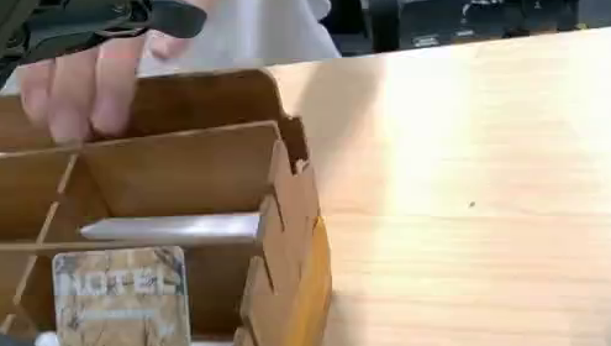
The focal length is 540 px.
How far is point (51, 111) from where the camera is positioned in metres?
0.231

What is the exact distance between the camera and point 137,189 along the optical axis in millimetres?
233

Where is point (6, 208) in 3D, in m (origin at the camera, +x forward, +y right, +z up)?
(0.247, -0.145, -0.017)

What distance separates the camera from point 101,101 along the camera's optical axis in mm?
225

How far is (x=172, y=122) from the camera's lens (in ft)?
0.781

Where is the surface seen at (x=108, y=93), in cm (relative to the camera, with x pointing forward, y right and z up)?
(22.4, -8.5, 3.4)

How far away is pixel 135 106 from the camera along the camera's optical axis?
235 millimetres

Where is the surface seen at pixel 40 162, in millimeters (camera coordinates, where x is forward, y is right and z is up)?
(229, -118, 5)

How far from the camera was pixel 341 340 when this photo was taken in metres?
0.264

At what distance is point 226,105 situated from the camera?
23.0 centimetres

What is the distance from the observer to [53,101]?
22.8 centimetres

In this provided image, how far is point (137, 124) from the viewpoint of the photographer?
240mm
